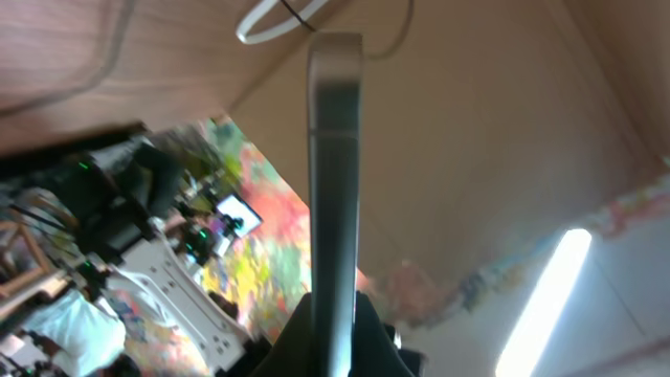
Q1. what is distance of point (x=223, y=229) to the camera
a) 2.50 m
b) 1.39 m
c) 0.78 m
A1. a)

Q2. distance from camera to point (x=170, y=347)?
a) 2.93 m
b) 4.43 m
c) 6.69 m
A2. a)

Q3. So how far is point (x=136, y=109) from point (x=87, y=353)?
a) 4.33 m
b) 1.03 m
c) 2.11 m
A3. c)

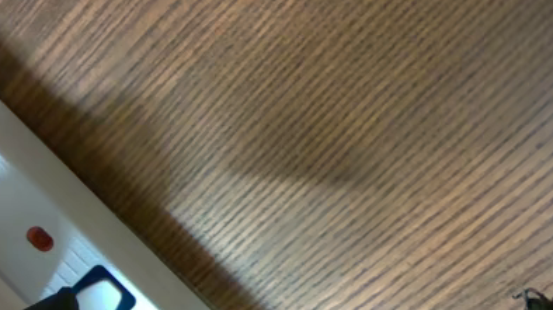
Q4. what is distance of point (x=281, y=274) to the camera
a) 0.14 m
b) 0.03 m
c) 0.06 m
d) 0.01 m
A4. a)

Q5. distance from camera to point (x=239, y=291)?
a) 0.25 m
b) 0.14 m
A5. b)

Q6. So how far is point (x=239, y=291) from point (x=223, y=59)?
a) 0.12 m
b) 0.21 m
c) 0.04 m
d) 0.07 m
A6. d)

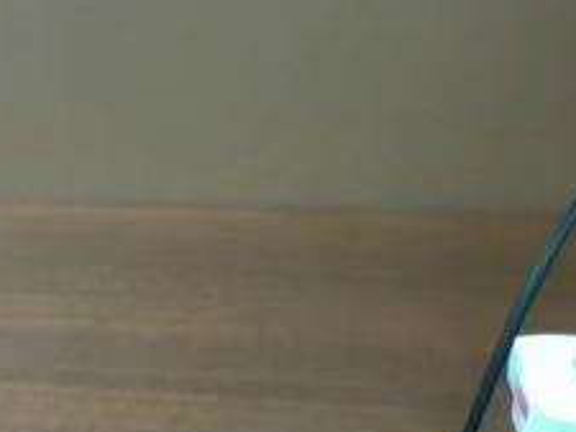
Q7. what is distance of point (x=369, y=218) to the camera
a) 1.65 m
b) 1.02 m
c) 0.63 m
A7. c)

Q8. distance from camera to point (x=34, y=218)?
a) 1.09 m
b) 0.34 m
c) 0.61 m
A8. c)

Q9. So how far is point (x=96, y=359) from point (x=369, y=218)?
a) 0.13 m
b) 0.26 m
A9. b)

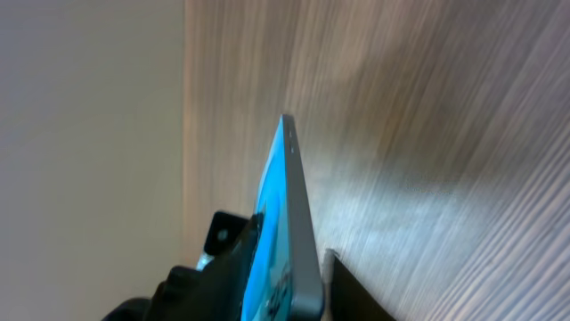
Q10. what is distance of point (x=491, y=37) to the camera
a) 0.25 m
b) 0.15 m
A10. a)

Q11. distance from camera to point (x=362, y=276)?
a) 0.61 m
b) 0.40 m
A11. b)

Q12. So how far is point (x=354, y=291) from point (x=320, y=78)?
a) 0.32 m
b) 0.18 m
c) 0.10 m
d) 0.58 m
A12. a)

